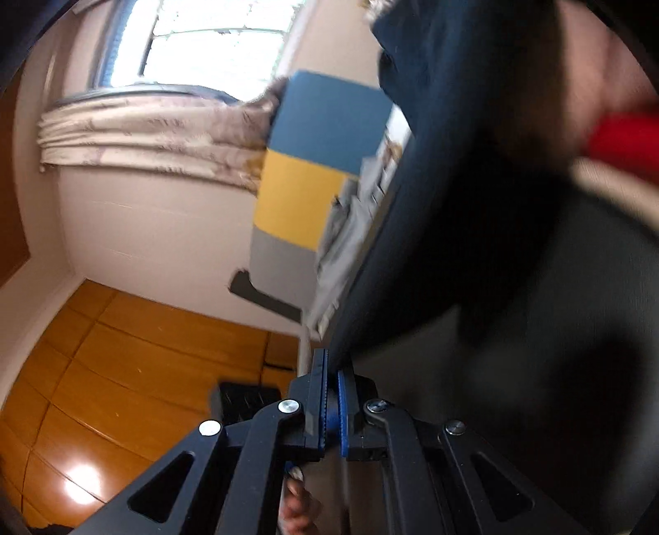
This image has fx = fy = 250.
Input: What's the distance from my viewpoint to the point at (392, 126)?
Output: approx. 62.5 centimeters
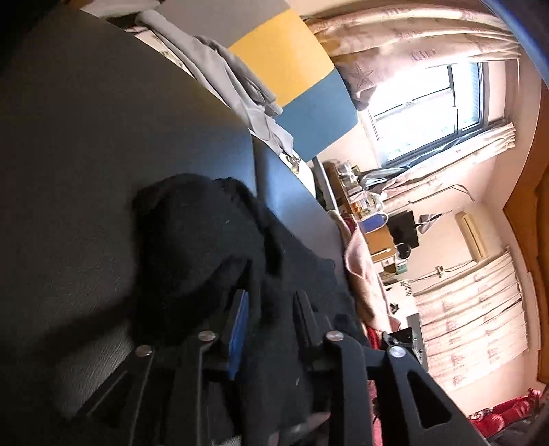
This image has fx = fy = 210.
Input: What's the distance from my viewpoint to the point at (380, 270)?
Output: approx. 240.3 centimeters
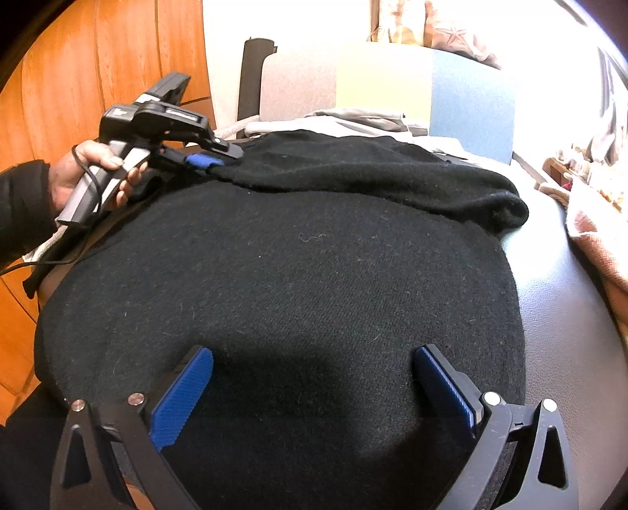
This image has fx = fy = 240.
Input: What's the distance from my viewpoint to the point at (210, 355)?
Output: approx. 10.9 centimeters
